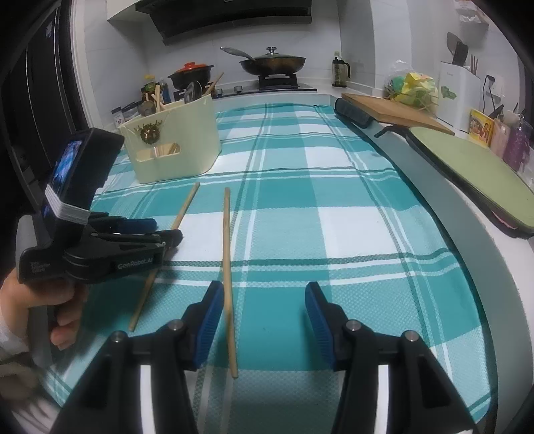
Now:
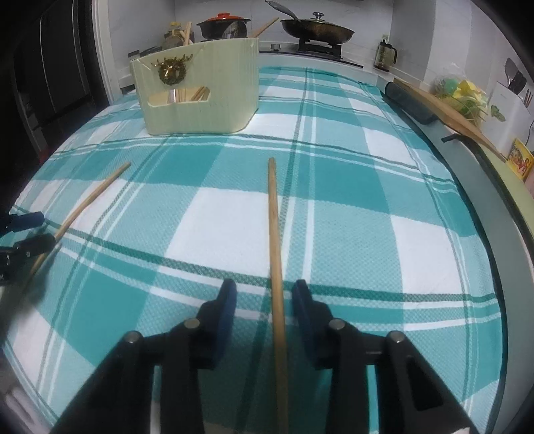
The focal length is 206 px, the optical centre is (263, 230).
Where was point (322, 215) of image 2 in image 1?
[260, 218]
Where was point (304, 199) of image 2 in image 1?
[248, 210]
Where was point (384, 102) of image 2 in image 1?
[336, 118]
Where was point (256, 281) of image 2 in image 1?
[214, 264]
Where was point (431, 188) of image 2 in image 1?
[367, 179]
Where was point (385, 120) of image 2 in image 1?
[331, 134]
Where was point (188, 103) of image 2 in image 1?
[166, 156]
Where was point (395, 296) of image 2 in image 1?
[319, 261]
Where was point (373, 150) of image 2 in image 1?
[311, 163]
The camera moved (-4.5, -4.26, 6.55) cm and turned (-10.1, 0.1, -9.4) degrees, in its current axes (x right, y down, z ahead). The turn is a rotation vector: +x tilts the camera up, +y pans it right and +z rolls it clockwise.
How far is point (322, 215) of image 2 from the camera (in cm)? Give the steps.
Match in image 1: (260, 218)
Lens distortion: small
Without the rotation = (260, 218) rotated by (10.1, -0.1, 9.4) degrees = (265, 181)
Shift in x = 265 - 322 = -57 px
Pixels from centre = 265 - 263 = 2 px
Depth = (focal length * move right - pixels from centre * move ahead) / shift = (206 * (-4.5) - 2 * 6.55) / (-57) = (-927 - 13.1) / (-57) = -940.1 / (-57) = 16.5 cm
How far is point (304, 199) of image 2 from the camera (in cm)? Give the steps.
Match in image 1: (248, 210)
Lens distortion: small
Without the rotation = (248, 210) rotated by (10.1, -0.1, 9.4) degrees = (254, 170)
Shift in x = 254 - 304 = -50 px
Pixels from centre = 254 - 263 = -9 px
Depth = (focal length * move right - pixels from centre * move ahead) / shift = (206 * (-4.5) - (-9) * 6.55) / (-50) = (-927 - (-58.95)) / (-50) = -868.05 / (-50) = 17.4 cm
